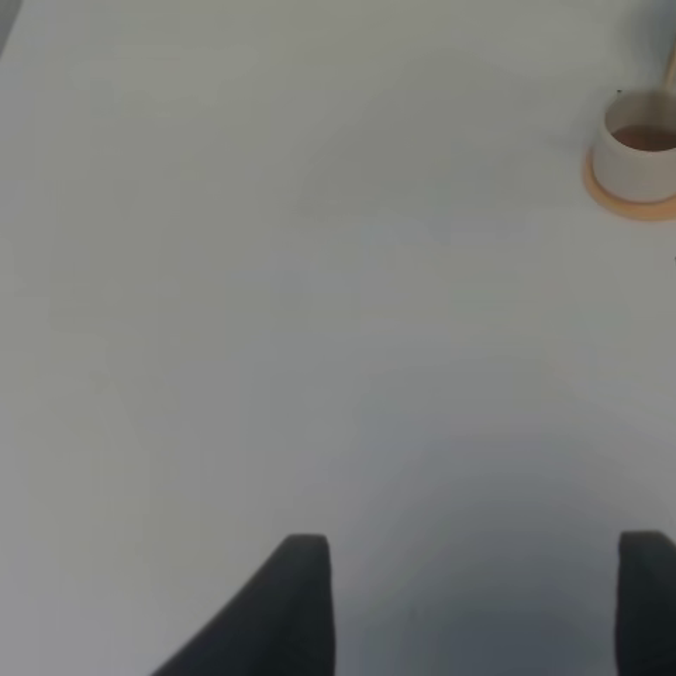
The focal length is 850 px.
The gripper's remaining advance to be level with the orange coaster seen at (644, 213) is 25.7 cm.
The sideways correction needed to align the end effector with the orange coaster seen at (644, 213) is 7.8 cm right.
